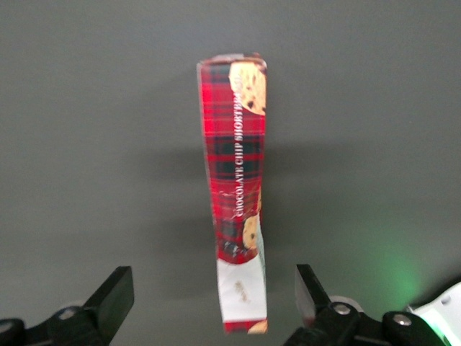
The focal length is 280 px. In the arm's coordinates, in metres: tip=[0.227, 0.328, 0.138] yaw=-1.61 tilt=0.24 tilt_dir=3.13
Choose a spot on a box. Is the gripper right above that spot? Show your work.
Box: pixel (234, 181)
Where the gripper would land: (215, 212)
Error right in the image ~ 0.015 m
Error up in the image ~ 0.030 m
Image right, in the arm's axes = (cos(yaw), sin(yaw)) = (cos(-1.61), sin(-1.61)) = (-0.039, -0.999)
Image up, in the arm's axes = (-sin(yaw), cos(yaw)) = (0.999, -0.039)
Move = error right * image right + error up * image up = 0.015 * (-0.039, -0.999) + 0.030 * (0.999, -0.039) = (0.029, -0.016) m
Target = tip + move = (0.227, 0.328) + (0.029, -0.016) = (0.256, 0.312) m
Length of the move = sqrt(0.029**2 + (-0.016)**2) = 0.033 m
Lined up (within 0.02 m)? 0.033 >= 0.02, so no
